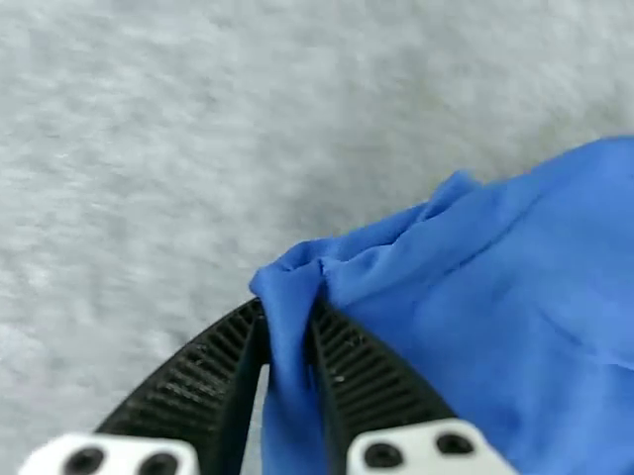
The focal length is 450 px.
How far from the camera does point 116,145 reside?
0.160 meters

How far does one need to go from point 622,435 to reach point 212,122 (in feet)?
0.556

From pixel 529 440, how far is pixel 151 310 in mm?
131

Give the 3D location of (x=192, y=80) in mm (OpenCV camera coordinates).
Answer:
(-41, -55, 164)

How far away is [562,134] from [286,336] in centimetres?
15.1

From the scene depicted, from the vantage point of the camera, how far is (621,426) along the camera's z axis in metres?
0.138

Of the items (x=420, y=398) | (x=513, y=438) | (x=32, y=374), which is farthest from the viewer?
(x=32, y=374)

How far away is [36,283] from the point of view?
15.7cm

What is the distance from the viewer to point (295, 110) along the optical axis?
17.0 cm

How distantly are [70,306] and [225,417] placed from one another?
0.101 m

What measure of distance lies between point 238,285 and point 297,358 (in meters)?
0.058

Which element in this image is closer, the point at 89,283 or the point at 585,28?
the point at 89,283

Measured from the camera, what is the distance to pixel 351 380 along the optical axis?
0.305 ft

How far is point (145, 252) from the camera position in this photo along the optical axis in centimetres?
16.3

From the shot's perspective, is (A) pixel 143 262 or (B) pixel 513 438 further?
(A) pixel 143 262

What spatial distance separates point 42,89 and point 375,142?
120 mm

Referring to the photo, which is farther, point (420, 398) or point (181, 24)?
point (181, 24)

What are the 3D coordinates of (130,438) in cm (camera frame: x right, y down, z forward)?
(-2.9, 3.5, 7.6)

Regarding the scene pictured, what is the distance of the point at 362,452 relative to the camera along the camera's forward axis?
0.072 metres

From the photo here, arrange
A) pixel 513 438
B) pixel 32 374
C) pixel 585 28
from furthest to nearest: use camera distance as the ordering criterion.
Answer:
pixel 585 28
pixel 32 374
pixel 513 438

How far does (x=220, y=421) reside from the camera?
0.083 meters

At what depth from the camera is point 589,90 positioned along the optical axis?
0.191m

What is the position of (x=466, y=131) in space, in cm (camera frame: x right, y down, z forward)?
(6.5, -4.0, 18.2)
